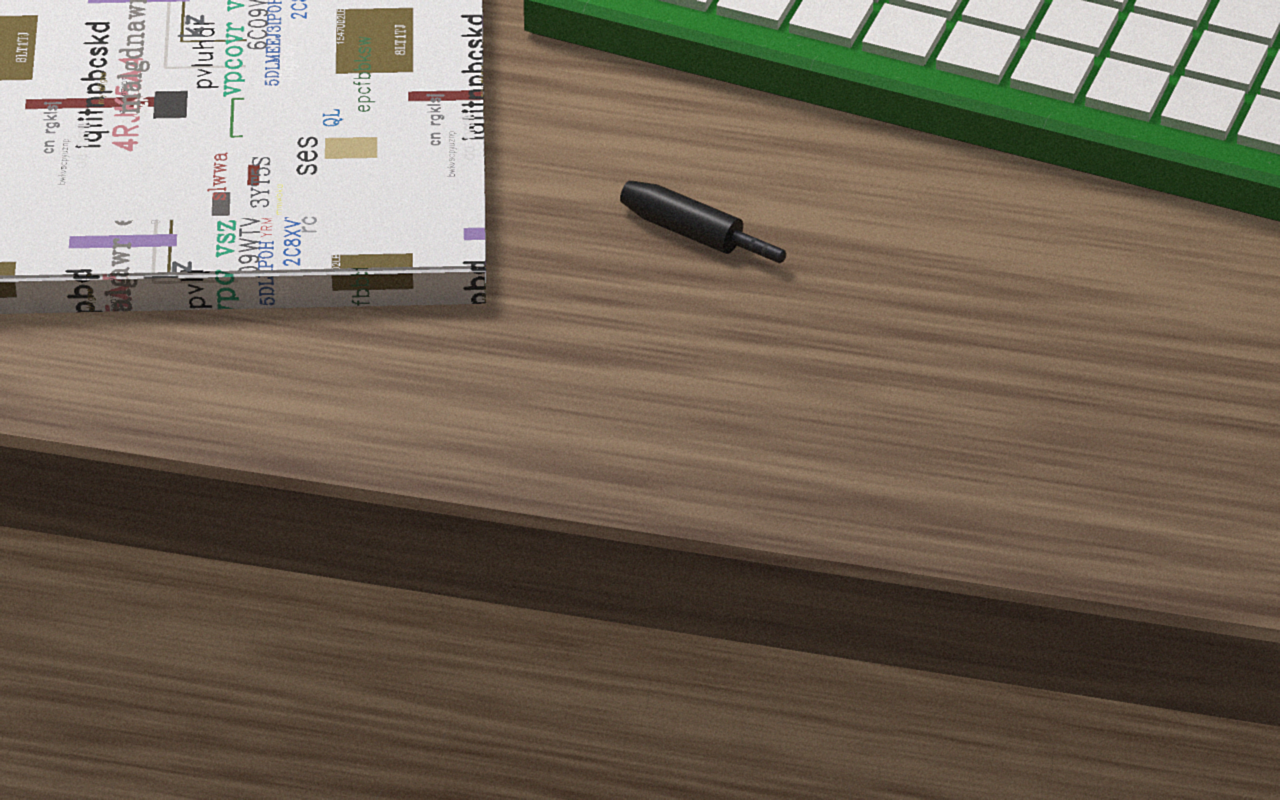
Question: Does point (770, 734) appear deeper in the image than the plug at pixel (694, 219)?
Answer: Yes.

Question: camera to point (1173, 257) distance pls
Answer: That's 4.0 ft.

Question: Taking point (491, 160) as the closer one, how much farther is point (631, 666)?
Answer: Point (631, 666) is 3.1 ft farther back.

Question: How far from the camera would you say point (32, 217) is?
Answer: Maybe 3.9 ft.

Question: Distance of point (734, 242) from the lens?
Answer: 4.0 ft.

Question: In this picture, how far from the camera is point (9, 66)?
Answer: I'd say 4.1 ft.

